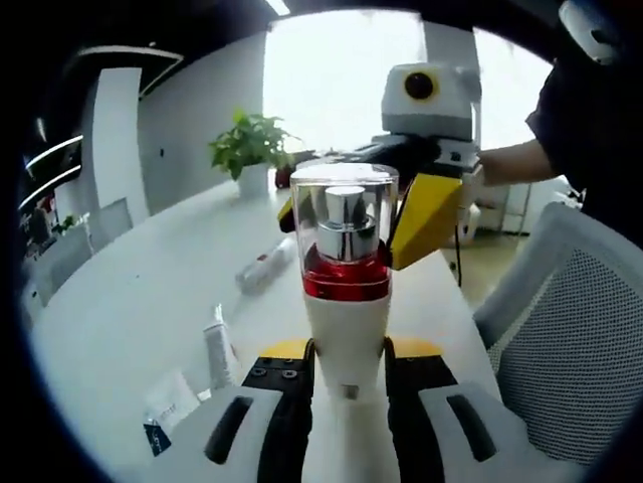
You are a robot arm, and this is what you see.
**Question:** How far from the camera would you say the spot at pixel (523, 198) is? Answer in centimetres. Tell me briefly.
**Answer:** Estimated at 174.3 centimetres.

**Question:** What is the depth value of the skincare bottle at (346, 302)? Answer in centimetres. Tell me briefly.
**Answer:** 8.2 centimetres, roughly.

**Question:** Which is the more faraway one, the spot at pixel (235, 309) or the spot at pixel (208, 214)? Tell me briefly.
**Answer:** The spot at pixel (208, 214).

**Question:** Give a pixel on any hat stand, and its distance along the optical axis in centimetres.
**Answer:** I don't see any hat stand in this image.

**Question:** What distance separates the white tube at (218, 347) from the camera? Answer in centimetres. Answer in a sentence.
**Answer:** That's 15.1 centimetres.

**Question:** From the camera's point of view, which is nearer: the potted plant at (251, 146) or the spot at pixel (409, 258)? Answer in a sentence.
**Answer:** It's the spot at pixel (409, 258).

